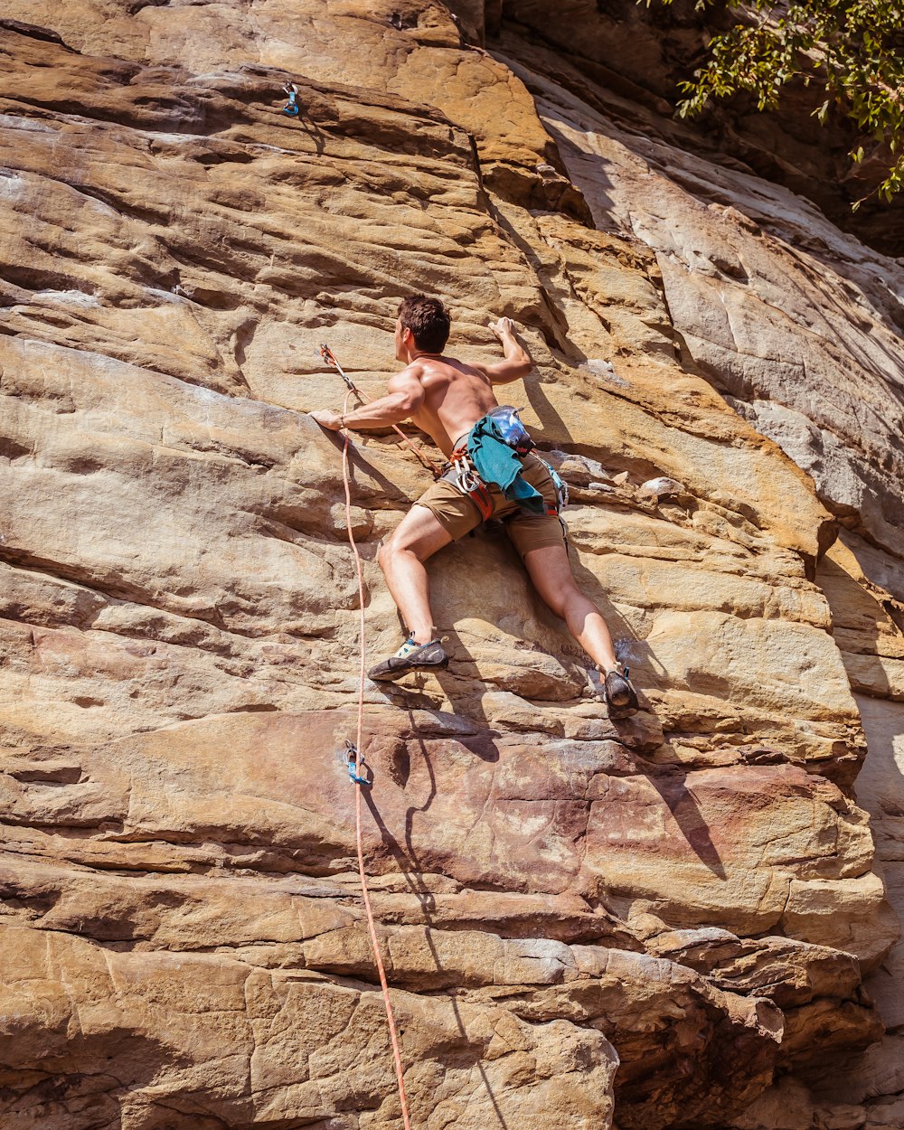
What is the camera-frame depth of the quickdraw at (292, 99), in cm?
769.5
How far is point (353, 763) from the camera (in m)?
4.879
